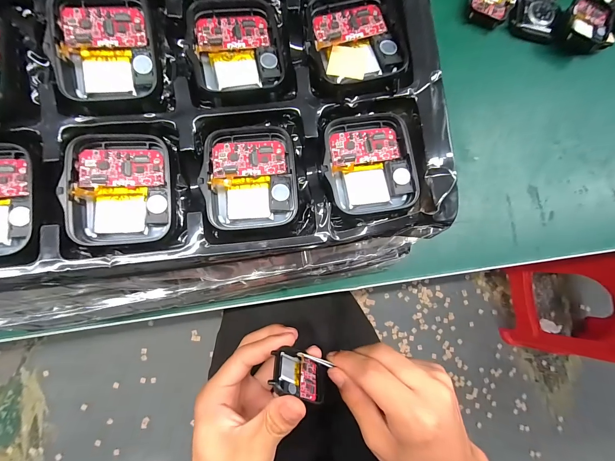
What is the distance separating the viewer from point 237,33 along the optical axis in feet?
0.394

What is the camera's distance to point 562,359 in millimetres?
1027

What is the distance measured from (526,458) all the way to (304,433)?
1.152 metres

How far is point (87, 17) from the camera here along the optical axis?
10.9cm

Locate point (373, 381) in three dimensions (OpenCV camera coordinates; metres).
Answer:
(0.047, 0.109, 0.198)

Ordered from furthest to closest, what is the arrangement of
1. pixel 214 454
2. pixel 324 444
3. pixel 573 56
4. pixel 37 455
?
1. pixel 37 455
2. pixel 324 444
3. pixel 573 56
4. pixel 214 454

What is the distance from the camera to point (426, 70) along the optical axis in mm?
118

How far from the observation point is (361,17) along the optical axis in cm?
11.9

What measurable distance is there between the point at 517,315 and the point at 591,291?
38.6 cm

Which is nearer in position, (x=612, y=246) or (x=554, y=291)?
(x=612, y=246)

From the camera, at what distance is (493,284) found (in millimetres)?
1018

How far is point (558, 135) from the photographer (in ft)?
0.811

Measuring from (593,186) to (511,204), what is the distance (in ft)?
0.258

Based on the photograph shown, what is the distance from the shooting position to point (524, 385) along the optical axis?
0.986 metres

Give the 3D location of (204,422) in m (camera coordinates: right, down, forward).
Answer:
(-0.076, 0.143, 0.203)

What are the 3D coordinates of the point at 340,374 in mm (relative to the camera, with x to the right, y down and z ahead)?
(26, 114, 217)

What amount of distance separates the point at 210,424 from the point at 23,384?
100.1 cm

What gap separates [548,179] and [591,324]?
4.042ft

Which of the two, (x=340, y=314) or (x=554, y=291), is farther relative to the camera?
(x=554, y=291)

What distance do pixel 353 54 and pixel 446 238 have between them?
0.168 m

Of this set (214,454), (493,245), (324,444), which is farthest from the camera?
(324,444)

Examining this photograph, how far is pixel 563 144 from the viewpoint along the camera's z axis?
0.246 metres

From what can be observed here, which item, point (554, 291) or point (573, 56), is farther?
point (554, 291)
